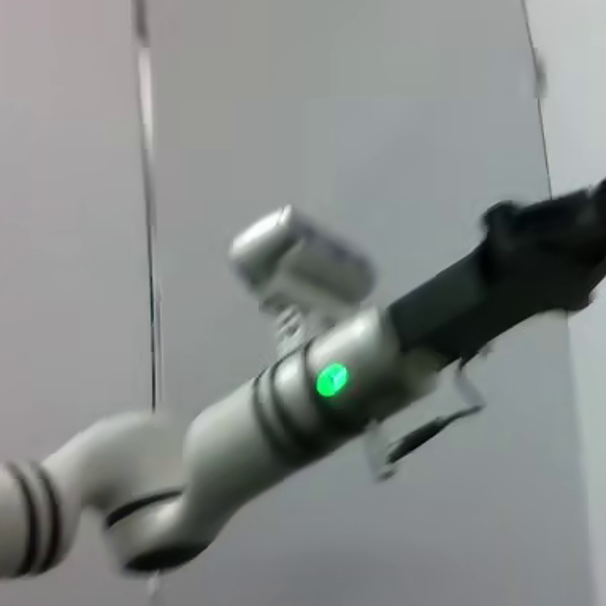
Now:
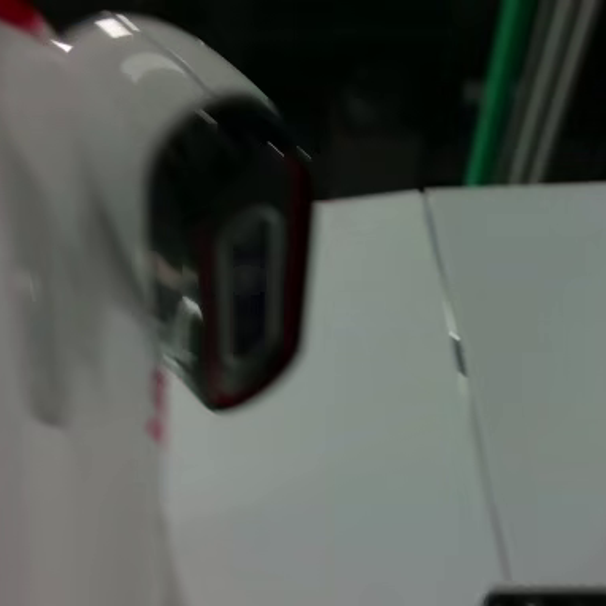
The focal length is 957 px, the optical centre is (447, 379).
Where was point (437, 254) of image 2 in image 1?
out of view
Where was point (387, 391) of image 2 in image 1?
[15, 43]
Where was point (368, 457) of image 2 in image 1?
out of view
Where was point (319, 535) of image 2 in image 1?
out of view
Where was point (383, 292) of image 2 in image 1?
out of view
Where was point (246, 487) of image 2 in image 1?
out of view
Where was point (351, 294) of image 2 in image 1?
out of view
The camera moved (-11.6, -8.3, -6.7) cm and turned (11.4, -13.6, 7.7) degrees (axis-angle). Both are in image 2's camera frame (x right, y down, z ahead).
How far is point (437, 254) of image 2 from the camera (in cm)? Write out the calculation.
Same point in image 1: out of view, so can't triangulate
Estimated depth ≈ 106.4 cm
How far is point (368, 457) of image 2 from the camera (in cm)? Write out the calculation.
Same point in image 1: out of view, so can't triangulate
Estimated depth ≈ 92.4 cm
